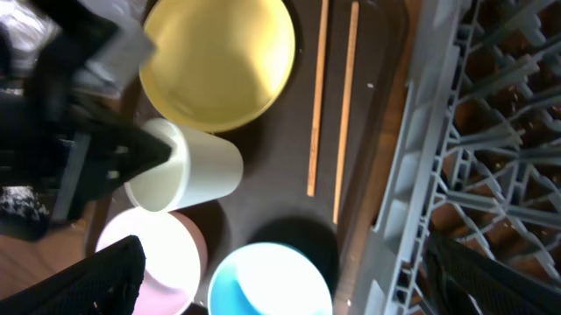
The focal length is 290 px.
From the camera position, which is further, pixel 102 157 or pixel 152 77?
pixel 152 77

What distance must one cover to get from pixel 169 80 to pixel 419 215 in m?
0.30

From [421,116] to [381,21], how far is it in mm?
134

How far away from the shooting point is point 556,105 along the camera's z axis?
0.26 metres

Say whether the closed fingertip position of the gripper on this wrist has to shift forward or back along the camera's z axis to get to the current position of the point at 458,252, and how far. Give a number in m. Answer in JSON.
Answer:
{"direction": "back", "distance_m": 0.017}

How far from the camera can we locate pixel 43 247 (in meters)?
0.37

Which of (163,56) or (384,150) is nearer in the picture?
(384,150)

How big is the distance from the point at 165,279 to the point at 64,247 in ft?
0.49

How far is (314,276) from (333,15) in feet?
0.91

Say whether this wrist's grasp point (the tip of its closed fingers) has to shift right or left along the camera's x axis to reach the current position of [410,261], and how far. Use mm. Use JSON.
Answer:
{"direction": "right", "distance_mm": 97}

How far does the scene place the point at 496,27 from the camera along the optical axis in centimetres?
27.3

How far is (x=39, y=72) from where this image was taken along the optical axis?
167 millimetres

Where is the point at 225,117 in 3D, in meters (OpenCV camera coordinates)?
(-0.060, -0.044, 0.326)

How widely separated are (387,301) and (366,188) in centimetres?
12.0

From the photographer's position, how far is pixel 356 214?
298 mm

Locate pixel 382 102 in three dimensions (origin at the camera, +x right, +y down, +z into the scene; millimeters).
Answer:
(110, -56, 299)

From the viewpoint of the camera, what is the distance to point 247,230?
319 mm

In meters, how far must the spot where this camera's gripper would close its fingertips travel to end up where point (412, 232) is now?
0.14

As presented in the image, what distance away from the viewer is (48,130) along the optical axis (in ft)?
0.56

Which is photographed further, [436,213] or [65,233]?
[65,233]

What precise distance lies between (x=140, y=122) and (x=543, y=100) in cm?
42.0

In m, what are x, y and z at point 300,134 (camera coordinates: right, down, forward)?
(0.025, -0.024, 0.314)

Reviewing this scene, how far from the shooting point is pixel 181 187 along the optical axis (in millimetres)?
217

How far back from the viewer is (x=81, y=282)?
0.07 m

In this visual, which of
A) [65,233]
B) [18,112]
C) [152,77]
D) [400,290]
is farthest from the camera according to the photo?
[65,233]

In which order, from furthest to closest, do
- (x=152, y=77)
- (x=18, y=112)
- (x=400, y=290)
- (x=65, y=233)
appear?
(x=65, y=233) → (x=152, y=77) → (x=400, y=290) → (x=18, y=112)

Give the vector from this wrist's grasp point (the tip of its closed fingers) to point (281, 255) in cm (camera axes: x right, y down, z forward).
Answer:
(0.4, 6.6, 19.0)
